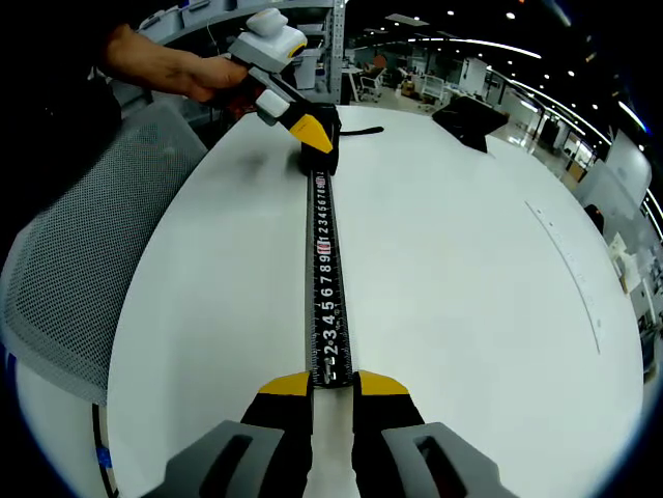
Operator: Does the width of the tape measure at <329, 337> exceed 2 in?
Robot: No.
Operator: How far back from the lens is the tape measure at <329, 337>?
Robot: About 12.4 cm.
